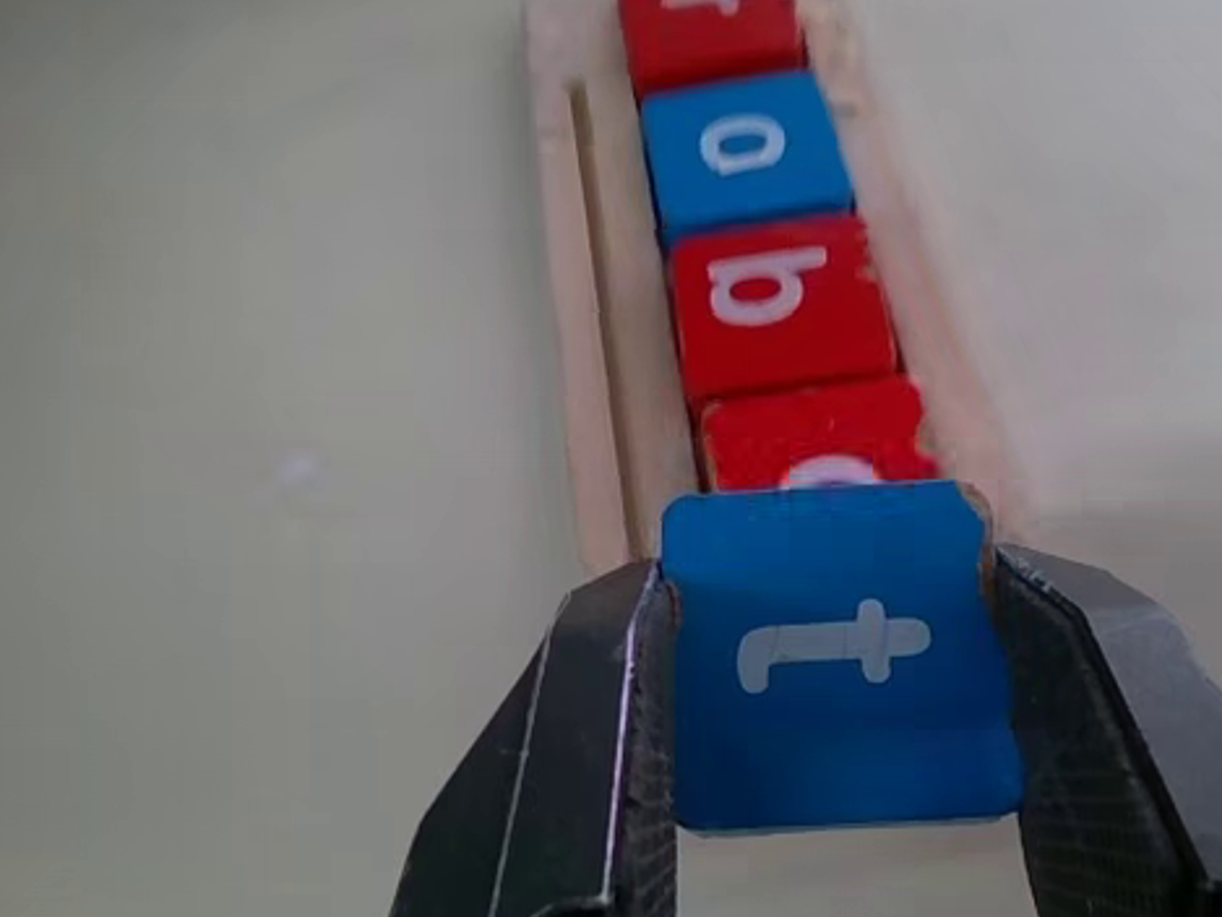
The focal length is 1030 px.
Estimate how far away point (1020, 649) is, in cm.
8.9
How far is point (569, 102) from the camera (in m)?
0.176
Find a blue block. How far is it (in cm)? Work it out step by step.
Location: (743, 149)
Opposite edges: (652, 171), (834, 137)
Apparent size = √((834 − 652)² + (171 − 137)²) = 185 px
Actual size ≈ 2.9 cm
Distance from the camera = focal length × actual size ÷ apparent size = 1030 × 2.9 ÷ 185 = 16.1 cm
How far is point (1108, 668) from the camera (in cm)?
7.1
